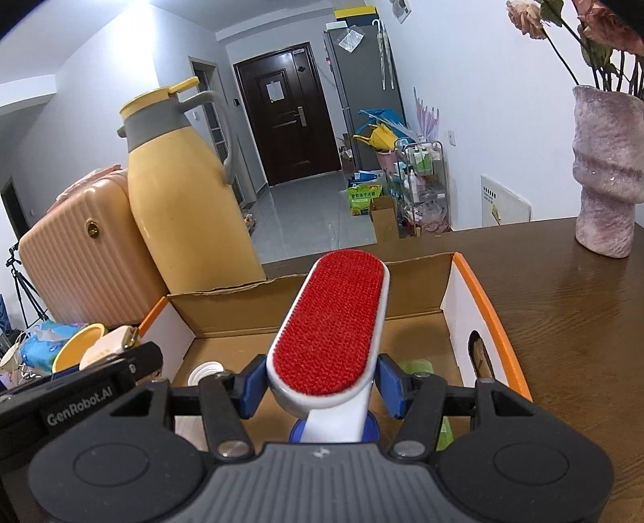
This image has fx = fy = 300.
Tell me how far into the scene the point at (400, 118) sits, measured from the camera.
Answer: Roughly 232 centimeters.
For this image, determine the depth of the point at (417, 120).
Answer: Roughly 195 centimeters.
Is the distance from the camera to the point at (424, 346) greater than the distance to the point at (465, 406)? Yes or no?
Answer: Yes.
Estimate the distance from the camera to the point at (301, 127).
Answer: Roughly 387 centimeters.
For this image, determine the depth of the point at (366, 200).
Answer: Roughly 250 centimeters.
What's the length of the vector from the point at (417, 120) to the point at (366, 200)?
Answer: Roughly 83 centimeters.
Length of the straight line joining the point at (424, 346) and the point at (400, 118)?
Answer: Roughly 268 centimeters.
